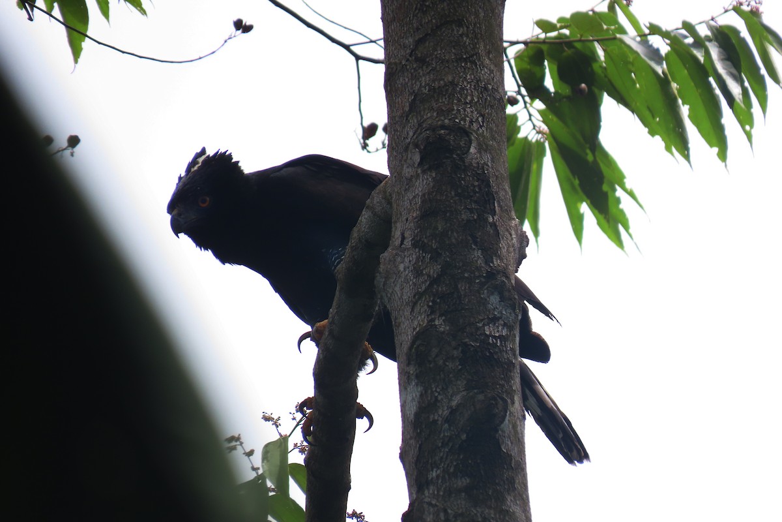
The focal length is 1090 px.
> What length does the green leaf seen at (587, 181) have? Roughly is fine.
18 centimetres
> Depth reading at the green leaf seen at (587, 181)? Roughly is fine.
122 centimetres
